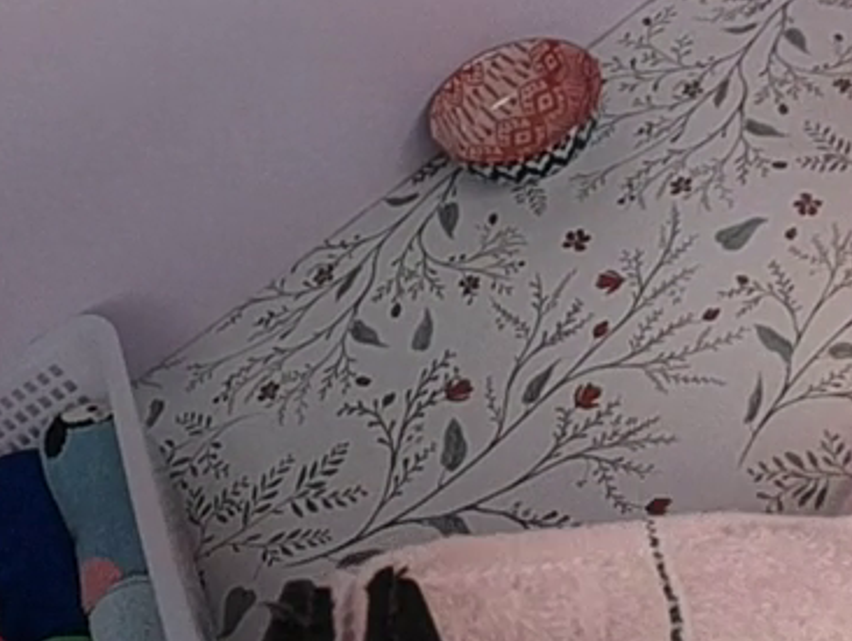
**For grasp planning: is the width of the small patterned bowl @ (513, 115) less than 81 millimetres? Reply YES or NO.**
NO.

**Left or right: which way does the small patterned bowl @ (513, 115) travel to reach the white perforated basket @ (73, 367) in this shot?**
left

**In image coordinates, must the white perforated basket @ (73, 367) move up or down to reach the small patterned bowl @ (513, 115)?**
up

